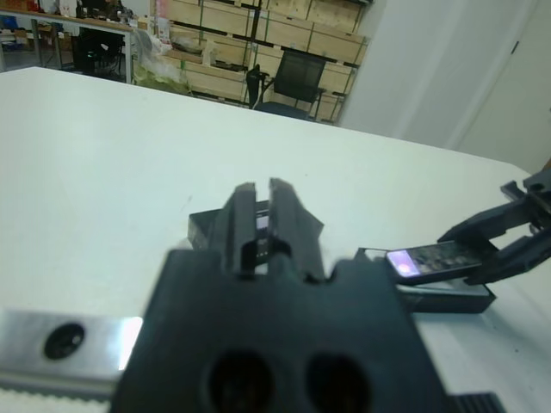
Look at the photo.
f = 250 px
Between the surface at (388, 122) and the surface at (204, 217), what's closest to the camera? surface at (204, 217)
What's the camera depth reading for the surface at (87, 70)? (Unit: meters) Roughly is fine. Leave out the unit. 2.9
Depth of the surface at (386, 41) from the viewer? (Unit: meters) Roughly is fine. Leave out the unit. 2.1
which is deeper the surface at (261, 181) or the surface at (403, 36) surface at (403, 36)
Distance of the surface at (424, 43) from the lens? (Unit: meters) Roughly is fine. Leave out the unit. 2.1
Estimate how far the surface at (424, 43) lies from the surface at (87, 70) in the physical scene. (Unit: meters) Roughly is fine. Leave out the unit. 3.5
